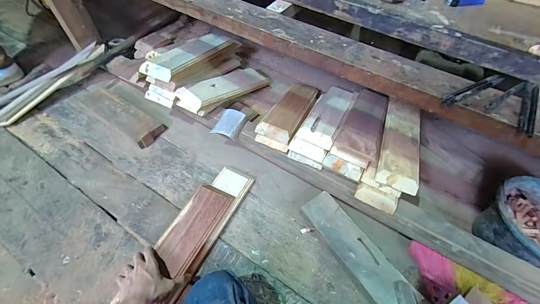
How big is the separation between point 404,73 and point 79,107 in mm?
1073

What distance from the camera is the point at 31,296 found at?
57.4cm

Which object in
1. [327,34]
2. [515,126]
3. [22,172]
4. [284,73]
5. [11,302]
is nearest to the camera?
[515,126]

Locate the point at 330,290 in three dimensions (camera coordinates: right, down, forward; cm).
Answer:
(15.4, 35.0, 63.2)

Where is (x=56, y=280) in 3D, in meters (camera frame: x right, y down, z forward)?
(-0.507, 0.306, 0.594)

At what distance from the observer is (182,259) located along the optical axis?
0.597 m

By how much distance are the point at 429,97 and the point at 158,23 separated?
3.903ft

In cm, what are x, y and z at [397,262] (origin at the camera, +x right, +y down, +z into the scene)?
(35.6, 30.8, 69.8)

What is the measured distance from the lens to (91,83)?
102.3 cm

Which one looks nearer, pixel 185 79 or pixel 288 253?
pixel 288 253

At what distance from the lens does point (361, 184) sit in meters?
0.680

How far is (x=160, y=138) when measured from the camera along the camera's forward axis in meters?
0.876

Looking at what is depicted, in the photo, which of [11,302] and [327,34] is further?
[11,302]

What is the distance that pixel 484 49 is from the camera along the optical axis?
418 mm

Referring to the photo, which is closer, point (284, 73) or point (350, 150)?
point (350, 150)

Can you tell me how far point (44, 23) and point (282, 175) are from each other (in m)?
1.345

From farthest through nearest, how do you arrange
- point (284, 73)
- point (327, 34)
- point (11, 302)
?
point (284, 73) → point (11, 302) → point (327, 34)

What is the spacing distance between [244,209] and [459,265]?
576mm

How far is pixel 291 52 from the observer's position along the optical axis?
473mm

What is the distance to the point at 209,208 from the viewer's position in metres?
0.677

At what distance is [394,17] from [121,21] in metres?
1.106

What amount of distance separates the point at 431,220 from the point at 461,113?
0.390 meters

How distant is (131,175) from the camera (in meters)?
0.793
